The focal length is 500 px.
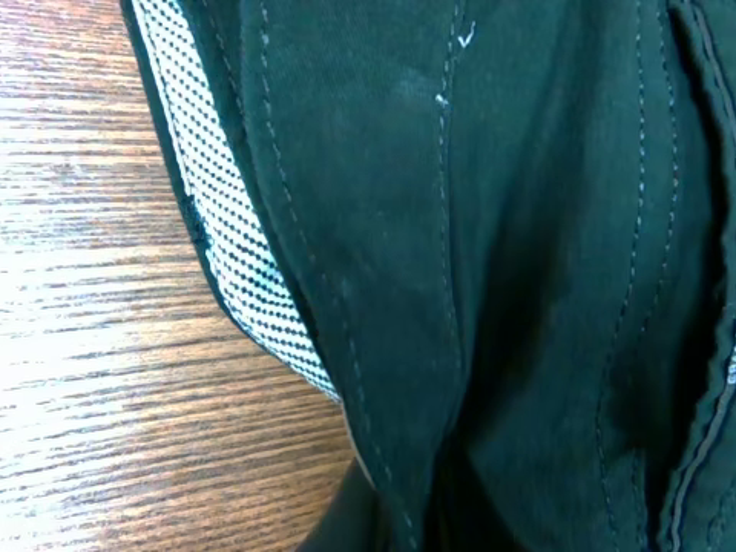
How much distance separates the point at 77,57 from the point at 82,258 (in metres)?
0.041

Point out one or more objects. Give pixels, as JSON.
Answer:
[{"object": "black fabric", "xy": [540, 278]}]

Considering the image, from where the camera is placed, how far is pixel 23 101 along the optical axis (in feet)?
0.343

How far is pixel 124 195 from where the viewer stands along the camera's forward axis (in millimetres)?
109

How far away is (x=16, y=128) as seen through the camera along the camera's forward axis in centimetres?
10.4

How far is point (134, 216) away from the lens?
4.29 inches

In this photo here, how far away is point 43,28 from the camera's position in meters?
0.106

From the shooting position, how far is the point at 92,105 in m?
0.108

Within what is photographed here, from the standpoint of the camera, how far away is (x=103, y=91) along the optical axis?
10.8 centimetres

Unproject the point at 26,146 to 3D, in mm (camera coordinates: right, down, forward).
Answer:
(-66, -25, 104)

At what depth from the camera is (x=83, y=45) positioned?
0.108 meters

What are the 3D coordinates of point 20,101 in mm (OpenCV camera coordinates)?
(-68, -34, 104)
